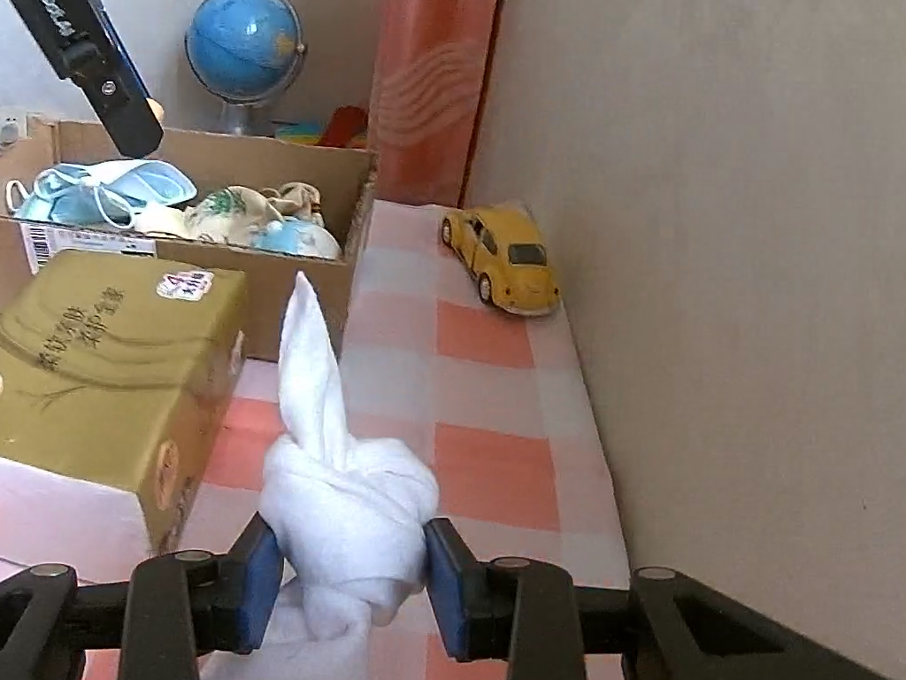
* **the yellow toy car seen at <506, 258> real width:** 51 millimeters
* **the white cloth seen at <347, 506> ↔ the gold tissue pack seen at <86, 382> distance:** 127 millimeters
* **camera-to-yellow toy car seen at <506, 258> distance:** 384 millimeters
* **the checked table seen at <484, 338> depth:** 367 millimeters
